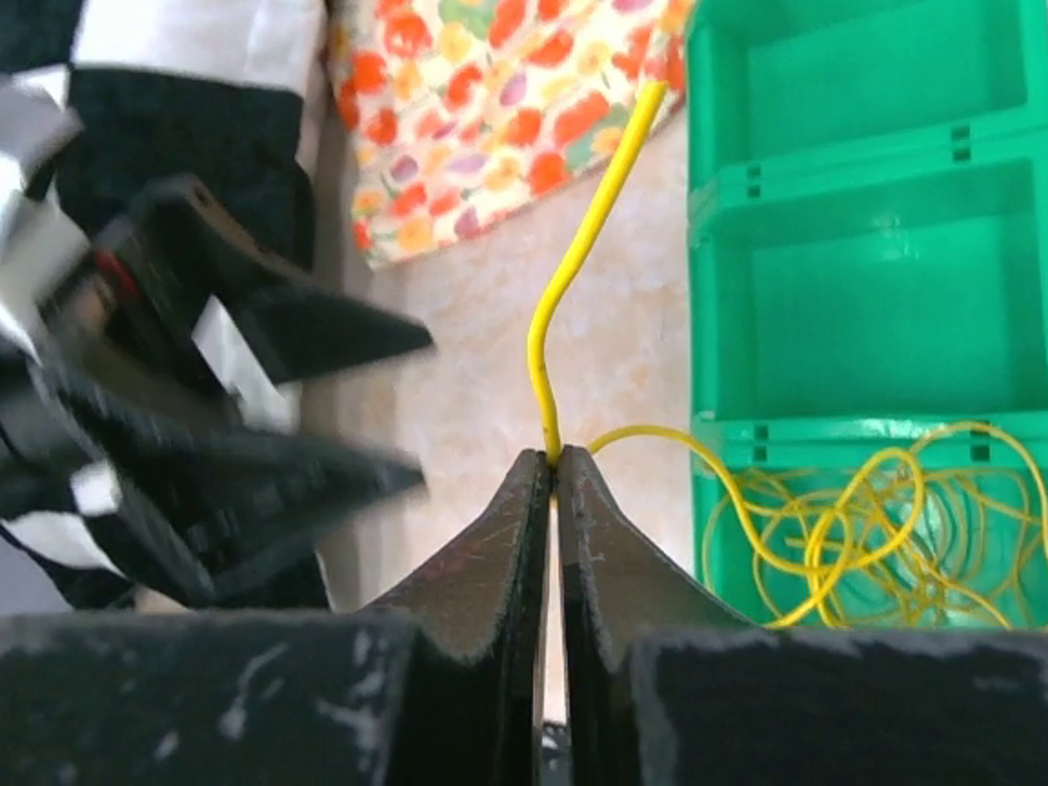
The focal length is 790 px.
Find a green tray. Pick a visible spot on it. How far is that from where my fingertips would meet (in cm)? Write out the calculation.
Where the fingertips would meet: pixel (556, 463), depth ≈ 14.9 cm
Green tray: pixel (868, 26), depth ≈ 42.4 cm
Ahead = object depth − fingertip depth = 42.4 − 14.9 = 27.5 cm
Right of the fingertips ≈ 16.2 cm
Down from the fingertips ≈ -19.8 cm
Total distance = √(ahead² + right² + down²) = √(27.5² + 16.2² + (-19.8)²) = 37.6 cm
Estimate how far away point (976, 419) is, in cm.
30.6
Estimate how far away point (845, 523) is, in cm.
34.0
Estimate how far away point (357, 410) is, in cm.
60.9
